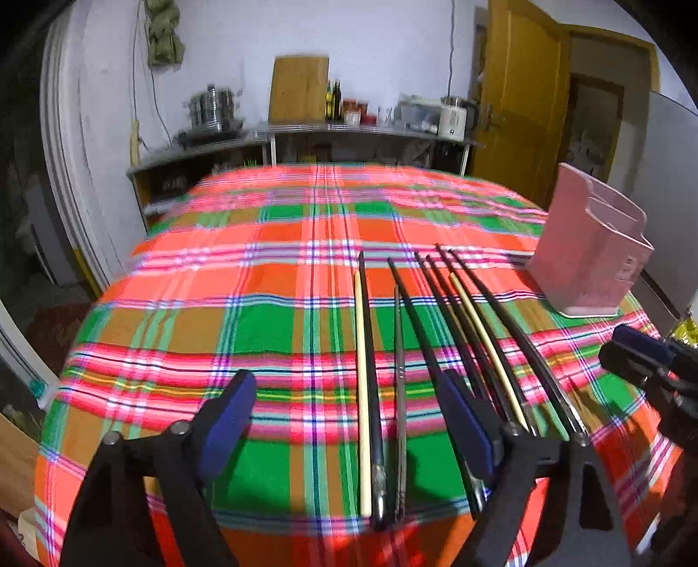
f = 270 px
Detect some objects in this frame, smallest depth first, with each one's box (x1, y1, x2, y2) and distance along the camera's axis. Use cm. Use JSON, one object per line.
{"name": "black chopstick", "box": [359, 251, 387, 530], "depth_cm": 11.4}
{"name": "black chopstick", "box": [428, 244, 539, 435], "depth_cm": 14.7}
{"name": "black chopstick", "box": [394, 285, 407, 523], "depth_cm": 15.7}
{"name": "light wooden chopstick", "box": [450, 273, 529, 430], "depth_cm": 20.7}
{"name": "metal steamer pot", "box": [188, 84, 236, 128], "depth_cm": 91.0}
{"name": "white rice cooker", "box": [438, 96, 479, 142], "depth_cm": 101.7}
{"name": "wooden cutting board", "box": [268, 55, 329, 123], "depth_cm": 114.9}

